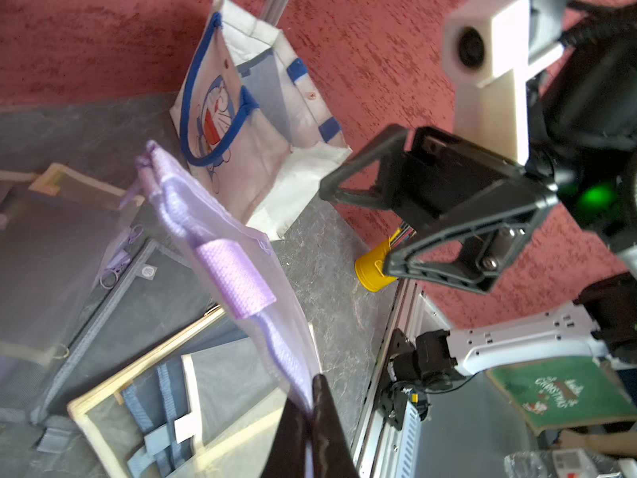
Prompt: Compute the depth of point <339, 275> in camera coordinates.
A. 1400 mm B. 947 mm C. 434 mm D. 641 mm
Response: D. 641 mm

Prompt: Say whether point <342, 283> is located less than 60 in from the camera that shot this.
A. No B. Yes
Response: B. Yes

